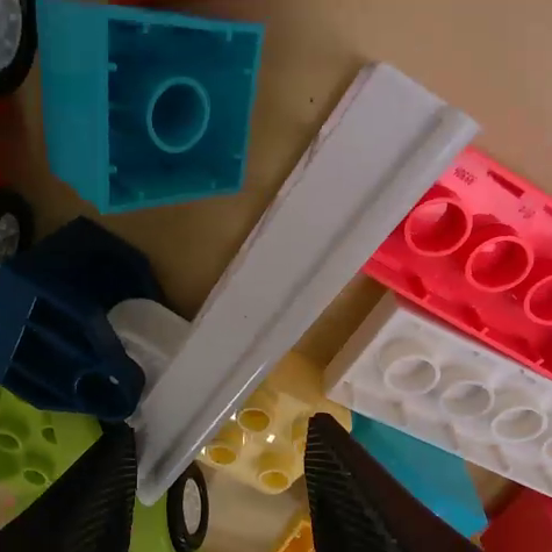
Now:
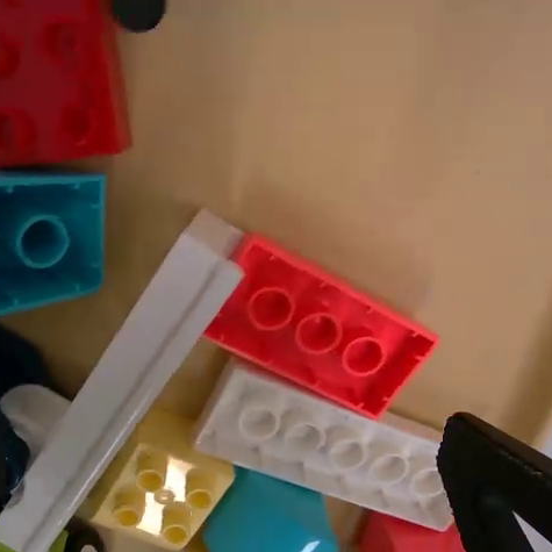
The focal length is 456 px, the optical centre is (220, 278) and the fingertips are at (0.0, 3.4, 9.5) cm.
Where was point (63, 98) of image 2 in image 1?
out of view
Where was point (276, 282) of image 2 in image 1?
[451, 192]
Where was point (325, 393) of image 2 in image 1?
[495, 343]
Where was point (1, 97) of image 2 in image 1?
out of view
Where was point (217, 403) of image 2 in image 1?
[367, 347]
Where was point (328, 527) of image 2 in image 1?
[472, 497]
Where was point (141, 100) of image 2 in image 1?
out of view
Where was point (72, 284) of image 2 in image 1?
[206, 179]
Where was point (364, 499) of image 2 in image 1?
[523, 475]
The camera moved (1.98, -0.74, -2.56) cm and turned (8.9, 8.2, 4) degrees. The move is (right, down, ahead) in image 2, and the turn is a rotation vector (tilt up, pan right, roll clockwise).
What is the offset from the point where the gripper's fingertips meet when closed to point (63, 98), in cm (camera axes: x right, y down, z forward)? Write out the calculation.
Same point in image 1: out of view, so can't triangulate
Estimated depth ~ 10.0 cm
Right of the camera = (x - centre x) * depth / focal length = (63 - 220) * 10.0 / 456 = -3.4 cm
Down from the camera = (y - centre y) * depth / focal length = (98 - 278) * 10.0 / 456 = -3.9 cm
From the fingertips = (right, down, depth) - fingertips = (-3.4, -3.9, 10.0) - (0.0, 3.4, 9.5) = (-3.4, -7.3, 0.5) cm
Would the fingertips close on that exact spot? no
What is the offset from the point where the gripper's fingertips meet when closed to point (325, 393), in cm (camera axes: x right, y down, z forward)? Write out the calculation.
Same point in image 1: (495, 343)
Lens distortion: small
With the camera's turn undone = (495, 343) rotated by (-8.9, -8.2, -4) degrees = (425, 393)
Shift in x = 425 - 325 = 100 px
Pixels from centre = 425 - 220 = 205 px
Depth = (focal length * move right - pixels from centre * move ahead) / shift = (456 * 1.98 - 205 * (-2.56)) / 100 = (902.88 - (-524.8)) / 100 = 1427.68 / 100 = 14.3 cm
Right of the camera = (x - centre x) * depth / focal length = (325 - 220) * 14.3 / 456 = 3.3 cm
Down from the camera = (y - centre y) * depth / focal length = (393 - 278) * 14.3 / 456 = 3.6 cm
From the fingertips = (right, down, depth) - fingertips = (3.3, 3.6, 14.3) - (0.0, 3.4, 9.5) = (3.3, 0.2, 4.8) cm
Would the fingertips close on that exact spot? no
